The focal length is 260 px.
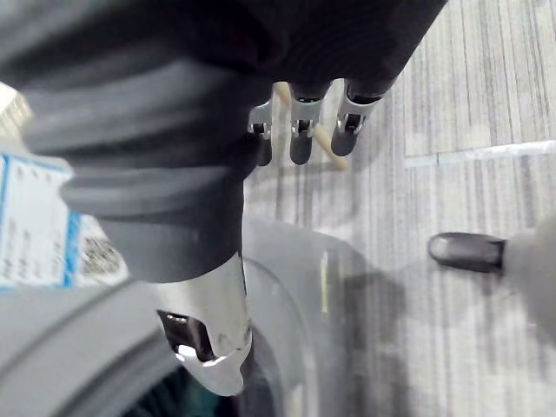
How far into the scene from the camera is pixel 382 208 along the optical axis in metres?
0.568

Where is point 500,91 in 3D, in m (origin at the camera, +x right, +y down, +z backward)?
(0.442, -0.244, -0.499)

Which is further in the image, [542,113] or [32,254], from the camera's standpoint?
[542,113]

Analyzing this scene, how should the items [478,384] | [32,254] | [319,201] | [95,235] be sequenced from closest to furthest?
[32,254], [95,235], [478,384], [319,201]

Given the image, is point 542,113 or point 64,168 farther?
point 542,113

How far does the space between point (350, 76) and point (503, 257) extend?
1.781 feet

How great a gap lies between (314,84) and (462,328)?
0.564 metres

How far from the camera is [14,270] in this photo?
12.2 centimetres

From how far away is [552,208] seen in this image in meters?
0.438

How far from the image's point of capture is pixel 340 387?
1.713ft

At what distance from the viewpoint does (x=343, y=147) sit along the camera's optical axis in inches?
7.00

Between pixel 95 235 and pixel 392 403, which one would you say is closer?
pixel 95 235

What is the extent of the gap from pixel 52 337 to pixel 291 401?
0.314 meters

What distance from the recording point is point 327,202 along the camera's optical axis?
0.630m

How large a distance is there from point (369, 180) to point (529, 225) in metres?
0.284

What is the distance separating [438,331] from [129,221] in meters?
0.593

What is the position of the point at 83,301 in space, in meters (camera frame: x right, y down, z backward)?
(-0.105, 0.047, -0.147)

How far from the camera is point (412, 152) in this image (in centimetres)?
55.7

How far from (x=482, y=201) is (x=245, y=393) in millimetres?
517

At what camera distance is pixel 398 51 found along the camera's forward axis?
0.071 meters

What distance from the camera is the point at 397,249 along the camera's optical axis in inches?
21.36

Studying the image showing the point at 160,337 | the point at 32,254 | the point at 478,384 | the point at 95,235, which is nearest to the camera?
the point at 32,254

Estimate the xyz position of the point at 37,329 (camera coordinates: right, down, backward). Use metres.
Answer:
(-0.116, 0.055, -0.128)
